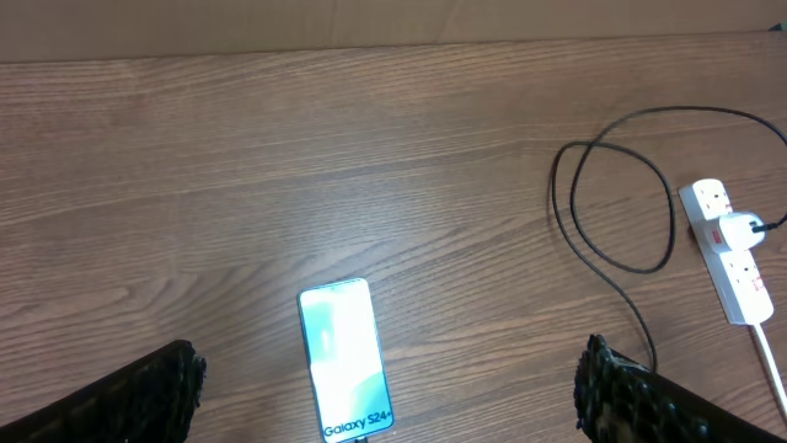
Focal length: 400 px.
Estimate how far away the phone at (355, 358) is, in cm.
41.6
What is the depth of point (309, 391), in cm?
41.2
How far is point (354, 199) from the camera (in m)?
0.47
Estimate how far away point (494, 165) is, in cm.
53.0
